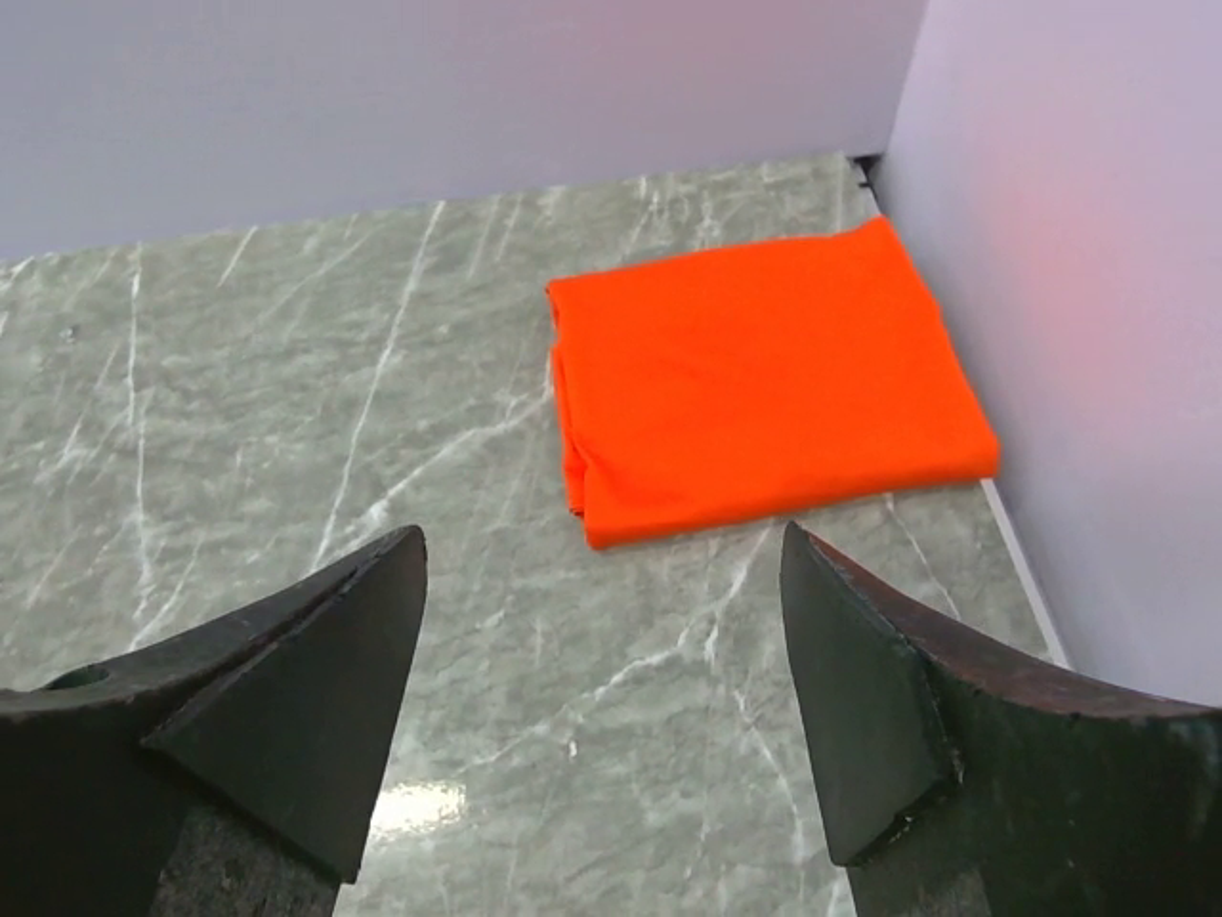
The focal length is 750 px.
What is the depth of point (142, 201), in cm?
56.4
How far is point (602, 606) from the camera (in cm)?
42.4
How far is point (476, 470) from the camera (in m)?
0.47
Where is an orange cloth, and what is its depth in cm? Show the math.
Pixel: (739, 383)
Opposite edges: (560, 416), (949, 344)
Size in the image = sqrt((949 - 560)**2 + (416 - 344)**2) = 396 px
Real size ~ 25.2 cm
Distance from the camera = focal length * real size / size in the image = 750 * 25.2 / 396 = 47.7 cm
